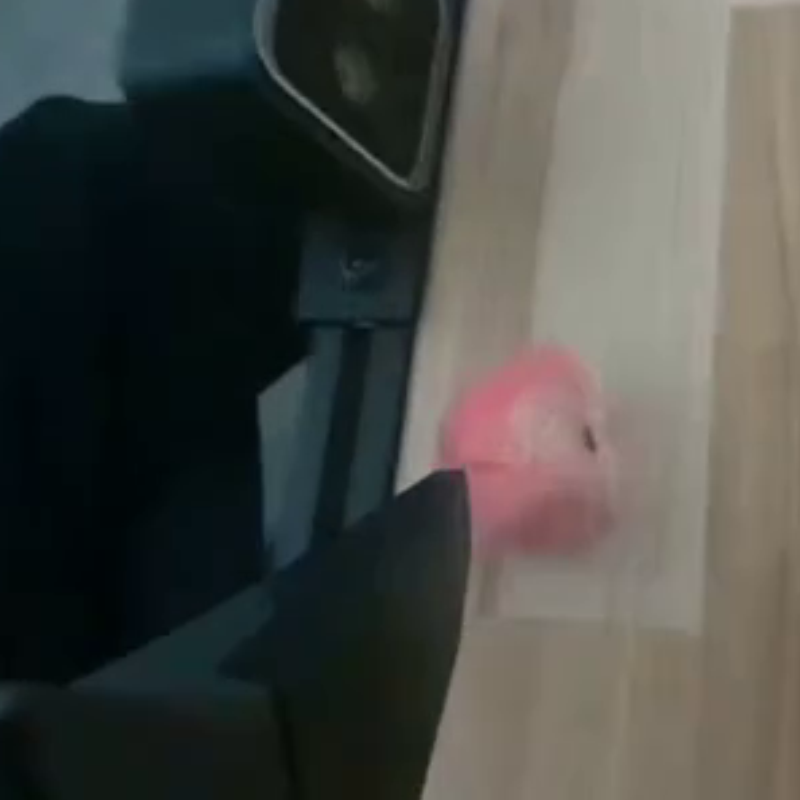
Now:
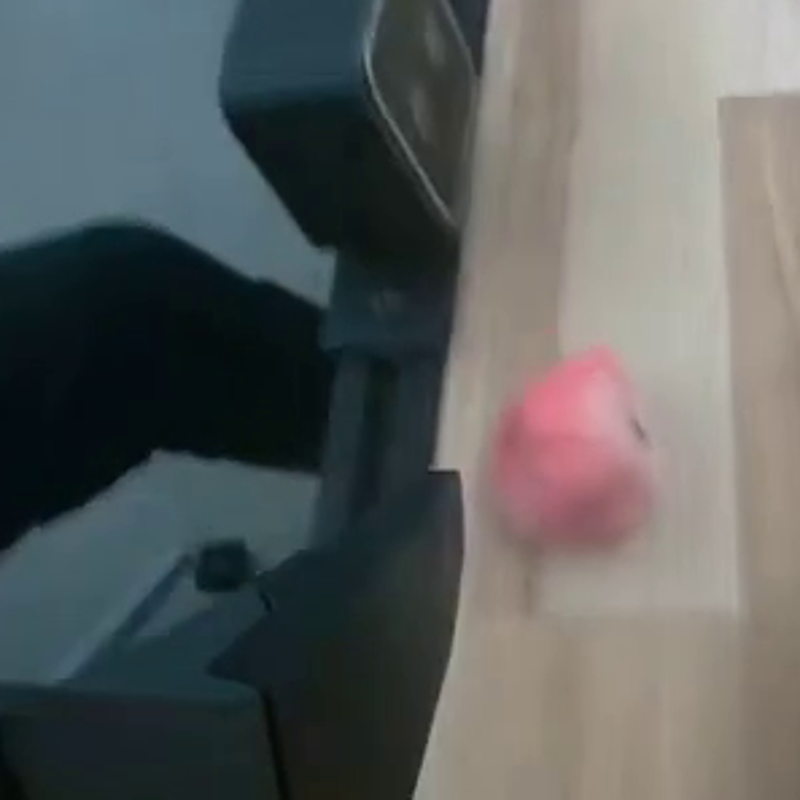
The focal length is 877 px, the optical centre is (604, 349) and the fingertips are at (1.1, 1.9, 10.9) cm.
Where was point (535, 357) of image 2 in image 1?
[506, 332]
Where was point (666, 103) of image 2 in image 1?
[673, 15]
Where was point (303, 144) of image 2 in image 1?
[209, 123]
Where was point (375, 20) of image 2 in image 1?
out of view
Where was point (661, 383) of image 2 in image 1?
[637, 364]
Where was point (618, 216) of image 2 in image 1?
[605, 162]
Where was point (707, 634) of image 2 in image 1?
[674, 646]
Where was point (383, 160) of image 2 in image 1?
[304, 140]
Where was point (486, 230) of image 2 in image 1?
[464, 180]
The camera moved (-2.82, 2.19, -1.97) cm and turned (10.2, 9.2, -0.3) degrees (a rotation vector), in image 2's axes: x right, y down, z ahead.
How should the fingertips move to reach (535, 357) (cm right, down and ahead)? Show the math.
In image 1: (506, 332)
Lens distortion: small
Without the rotation = (506, 332) rotated by (-10.2, -9.2, 0.3) degrees = (357, 491)
Parallax in x = 357 − 535 = -178 px
Pixels from centre = 357 − 604 = -247 px
Depth = (focal length × move right − pixels from centre × move ahead) ÷ parallax = (877 × (-2.82) − (-247) × (-1.97)) ÷ (-178) = (-2473.14 − 486.59) ÷ (-178) = -2959.73 ÷ (-178) = 16.6 cm
Right of the camera = (x − centre x) × depth ÷ focal length = (535 − 604) × 16.6 ÷ 877 = -1.3 cm
Down from the camera = (y − centre y) × depth ÷ focal length = (357 − 349) × 16.6 ÷ 877 = 0.2 cm
Offset = (right, down, depth) − fingertips = (-1.3, 0.2, 16.6) − (1.1, 1.9, 10.9) = (-2.4, -1.7, 5.7) cm
If I closed now, would that point be between the fingertips? no
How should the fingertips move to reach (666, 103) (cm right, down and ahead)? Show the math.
In image 1: (673, 15)
Lens distortion: small
Without the rotation = (673, 15) rotated by (-10.2, -9.2, 0.3) degrees = (533, 184)
Parallax in x = 533 − 666 = -133 px
Pixels from centre = 533 − 604 = -71 px
Depth = (focal length × move right − pixels from centre × move ahead) ÷ parallax = (877 × (-2.82) − (-71) × (-1.97)) ÷ (-133) = (-2473.14 − 139.87) ÷ (-133) = -2613.01 ÷ (-133) = 19.6 cm
Right of the camera = (x − centre x) × depth ÷ focal length = (666 − 604) × 19.6 ÷ 877 = 1.4 cm
Down from the camera = (y − centre y) × depth ÷ focal length = (103 − 349) × 19.6 ÷ 877 = -5.5 cm
Offset = (right, down, depth) − fingertips = (1.4, -5.5, 19.6) − (1.1, 1.9, 10.9) = (0.3, -7.4, 8.7) cm
If I closed now, would that point be between the fingertips? no
